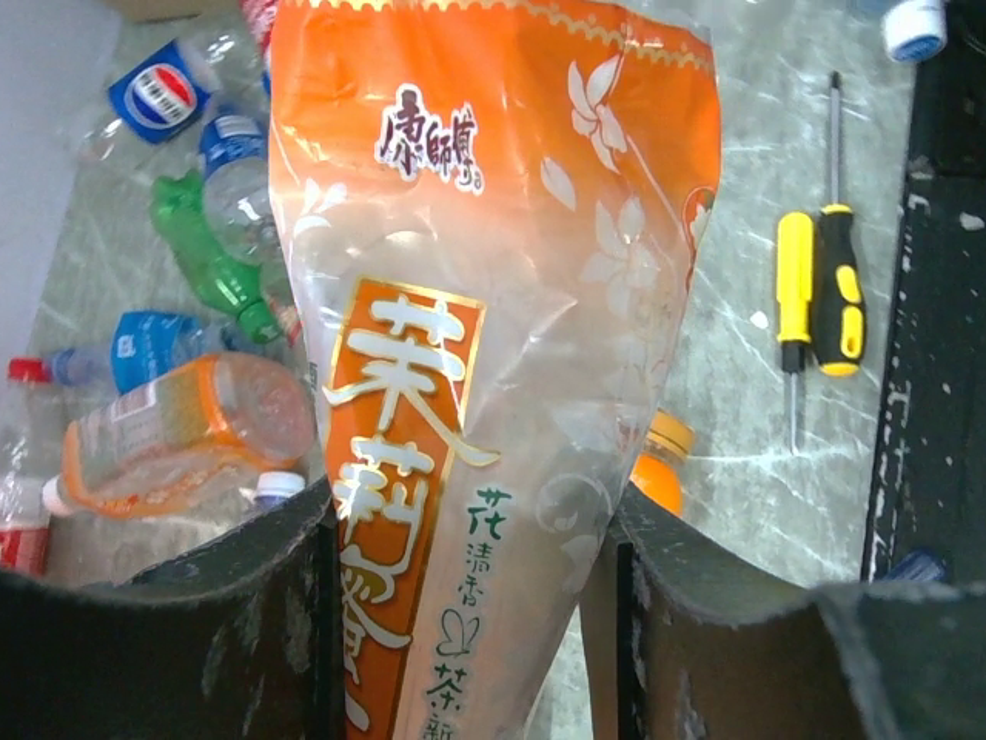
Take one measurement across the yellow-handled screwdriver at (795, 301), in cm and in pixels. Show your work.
Actual size ≈ 14.7 cm
Endpoints: (795, 211), (795, 452)
Size in the image = 452 - 211 = 241 px
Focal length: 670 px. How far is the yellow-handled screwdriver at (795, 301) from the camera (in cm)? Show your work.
Distance from the camera = focal length × actual size / size in the image = 670 × 14.7 / 241 = 40.9 cm
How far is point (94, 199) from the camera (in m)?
0.619
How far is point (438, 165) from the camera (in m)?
0.091
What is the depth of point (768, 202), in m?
0.429
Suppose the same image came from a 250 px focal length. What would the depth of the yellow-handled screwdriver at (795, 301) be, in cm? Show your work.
Distance from the camera = focal length × actual size / size in the image = 250 × 14.7 / 241 = 15.2 cm
